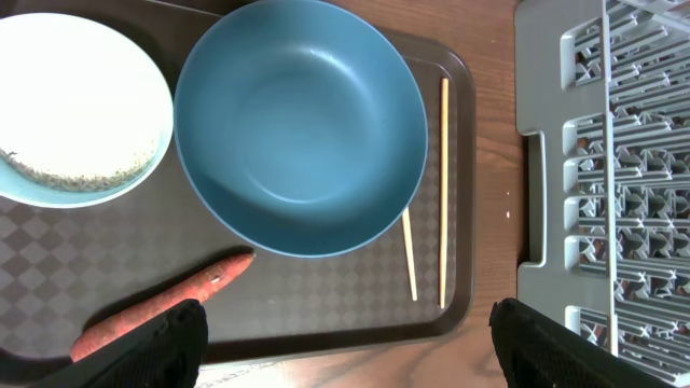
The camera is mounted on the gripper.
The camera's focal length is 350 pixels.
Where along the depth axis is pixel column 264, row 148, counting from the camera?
approximately 300mm
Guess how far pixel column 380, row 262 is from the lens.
approximately 336mm
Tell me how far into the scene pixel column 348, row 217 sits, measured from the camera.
approximately 311mm
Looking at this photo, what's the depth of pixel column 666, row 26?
approximately 379mm
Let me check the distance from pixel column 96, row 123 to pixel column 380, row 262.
approximately 256mm
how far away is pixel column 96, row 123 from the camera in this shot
approximately 247mm
